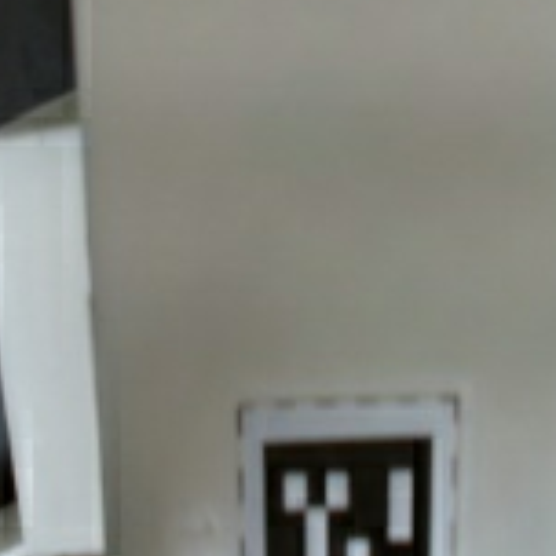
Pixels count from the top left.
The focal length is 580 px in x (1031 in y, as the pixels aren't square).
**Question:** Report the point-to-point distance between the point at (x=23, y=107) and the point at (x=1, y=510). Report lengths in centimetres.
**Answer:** approx. 10.0 centimeters

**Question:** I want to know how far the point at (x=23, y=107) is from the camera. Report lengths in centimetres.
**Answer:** approx. 23.8 centimeters

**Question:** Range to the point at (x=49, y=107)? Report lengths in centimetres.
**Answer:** approx. 23.7 centimeters

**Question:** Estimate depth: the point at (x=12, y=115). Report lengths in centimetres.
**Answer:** approx. 23.8 centimeters

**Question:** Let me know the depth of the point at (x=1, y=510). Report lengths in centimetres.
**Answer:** approx. 26.0 centimeters

